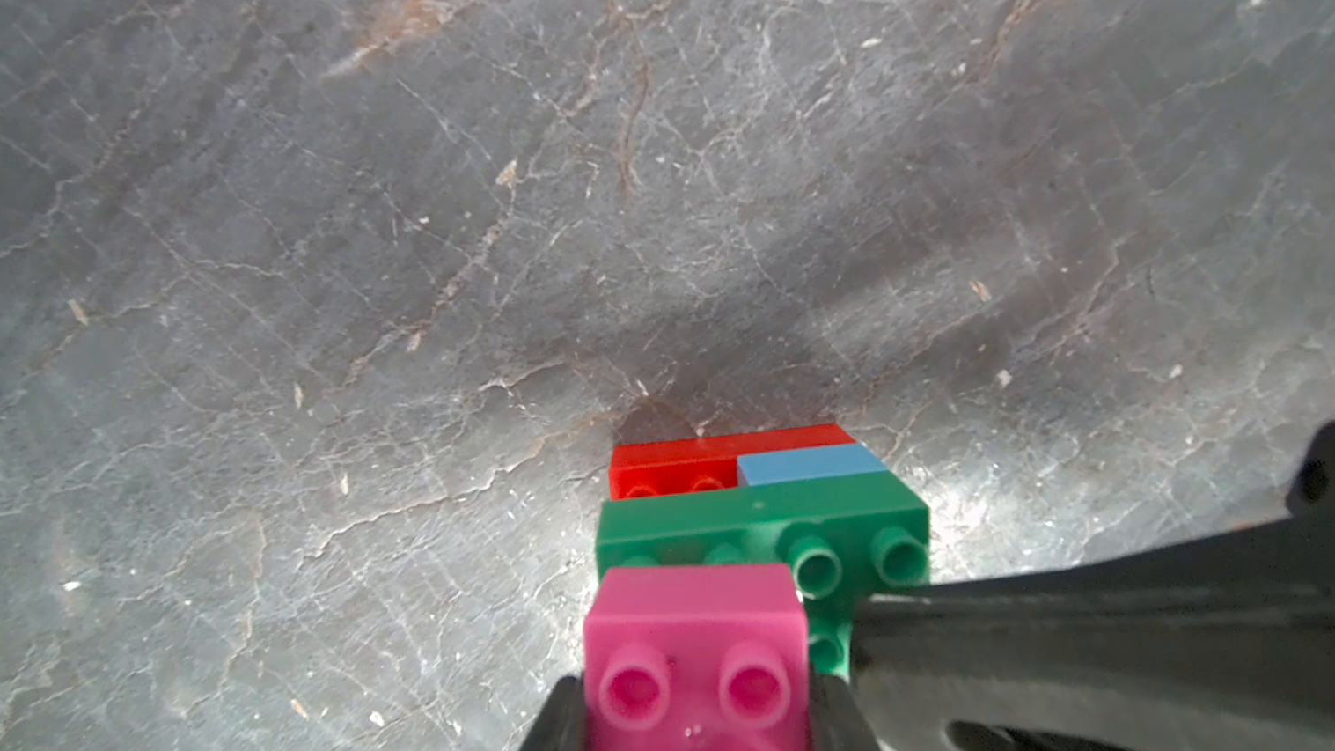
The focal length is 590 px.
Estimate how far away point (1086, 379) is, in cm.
17.0
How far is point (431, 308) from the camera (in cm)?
15.2
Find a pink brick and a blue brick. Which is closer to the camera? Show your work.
Pink brick: pixel (693, 633), depth ~ 8.1 cm
Blue brick: pixel (834, 460), depth ~ 13.3 cm
Depths: 8.1 < 13.3
Answer: pink brick
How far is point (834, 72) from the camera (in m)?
0.15
